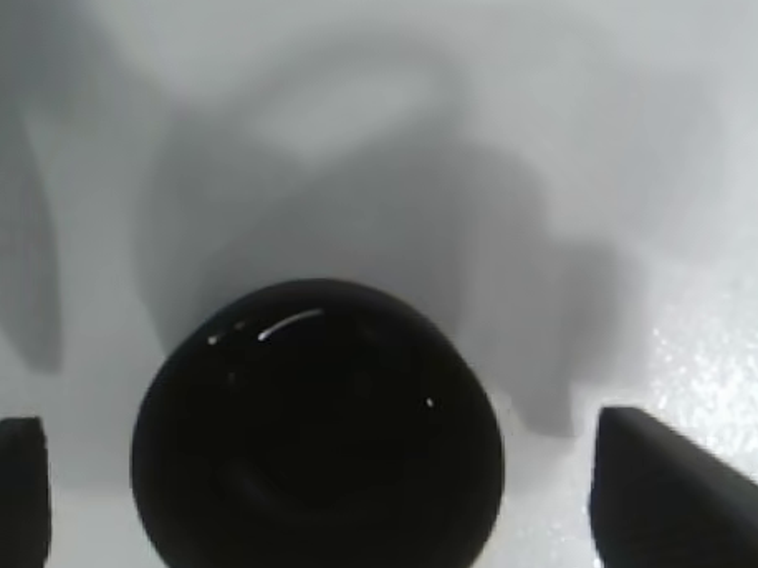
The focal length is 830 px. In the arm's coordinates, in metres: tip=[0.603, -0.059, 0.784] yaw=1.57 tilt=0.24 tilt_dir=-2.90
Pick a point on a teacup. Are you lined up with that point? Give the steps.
Teacup: at (316, 451)
Going straight down, the gripper lands at: (306, 390)
Offset right in the image ≈ 0.002 m
Offset up in the image ≈ -0.012 m
Image right, in the arm's axes = (cos(yaw), sin(yaw)) = (cos(1.57), sin(1.57)) = (0.001, 1.000)
Image up, in the arm's axes = (-sin(yaw), cos(yaw)) = (-1.000, 0.001)
Move = offset right · image right + offset up · image up = 0.002 · (0.001, 1.000) + (-0.012) · (-1.000, 0.001) = (0.012, 0.002) m
Target = tip + move = (0.603, -0.059) + (0.012, 0.002) = (0.615, -0.057) m
Length of the move = √(0.012² + 0.002²) = 0.012 m
Lined up (within 0.02 m)? 0.012 < 0.02, so yes
